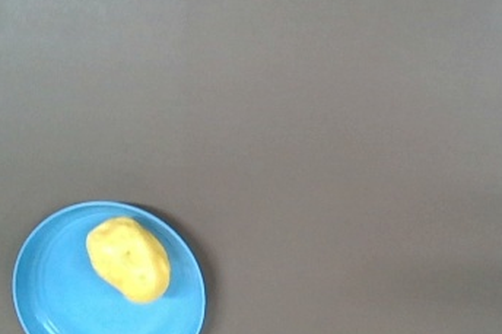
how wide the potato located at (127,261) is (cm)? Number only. 6.2
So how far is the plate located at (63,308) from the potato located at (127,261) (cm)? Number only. 11.8
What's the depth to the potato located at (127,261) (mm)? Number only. 534
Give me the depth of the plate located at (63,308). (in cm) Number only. 59.2
